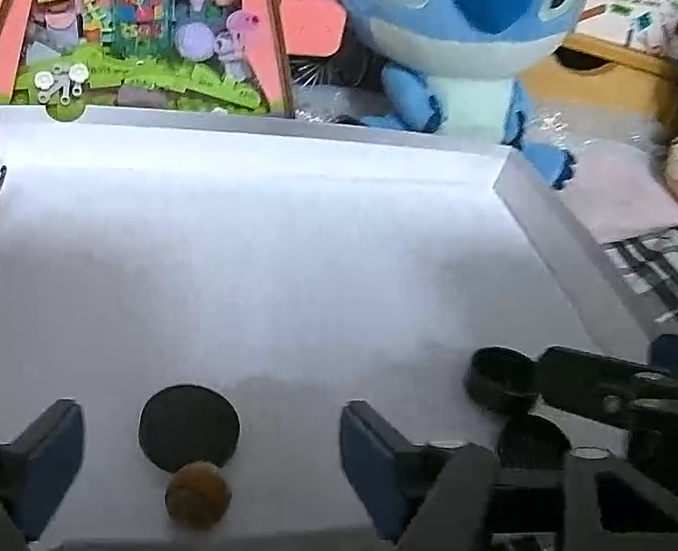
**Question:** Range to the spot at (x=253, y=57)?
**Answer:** 31.6 cm

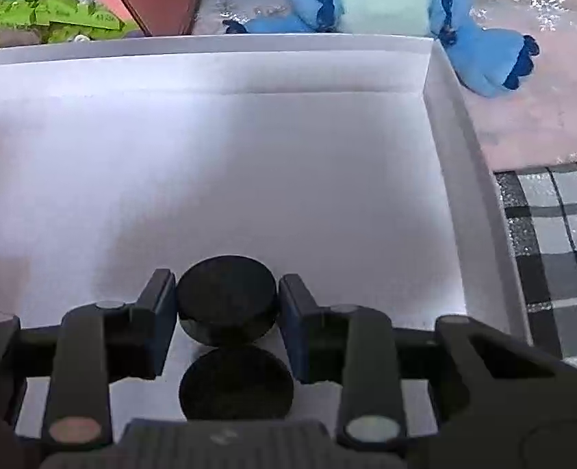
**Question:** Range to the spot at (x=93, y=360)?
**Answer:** 7.4 cm

